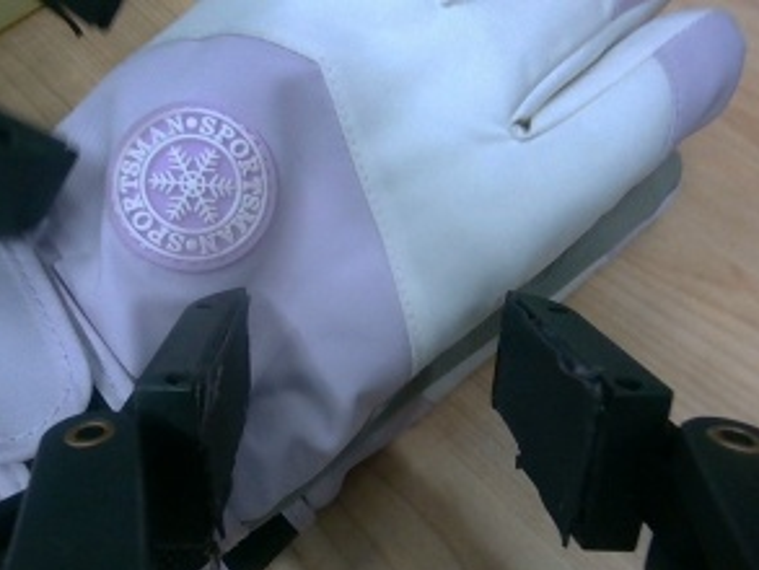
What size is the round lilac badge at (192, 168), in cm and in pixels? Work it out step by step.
Real span ≈ 2.4 cm
Opposite edges: (192, 107), (192, 268)
Apparent span = 268 - 107 = 161 px
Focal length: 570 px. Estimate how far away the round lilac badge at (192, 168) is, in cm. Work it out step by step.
Depth = focal length × real span / apparent span = 570 × 2.4 / 161 = 8.5 cm
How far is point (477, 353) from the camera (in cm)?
12.8
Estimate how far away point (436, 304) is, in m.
0.087
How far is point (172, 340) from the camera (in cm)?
7.6
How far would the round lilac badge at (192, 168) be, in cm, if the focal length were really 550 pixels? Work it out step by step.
Depth = focal length × real span / apparent span = 550 × 2.4 / 161 = 8.2 cm
